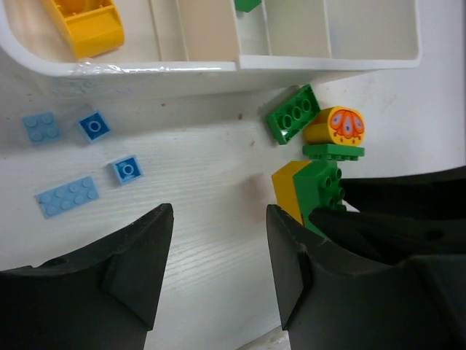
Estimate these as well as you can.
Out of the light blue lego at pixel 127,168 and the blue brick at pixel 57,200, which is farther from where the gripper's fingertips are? The blue brick.
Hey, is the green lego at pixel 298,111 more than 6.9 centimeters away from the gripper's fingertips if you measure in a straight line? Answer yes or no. Yes.
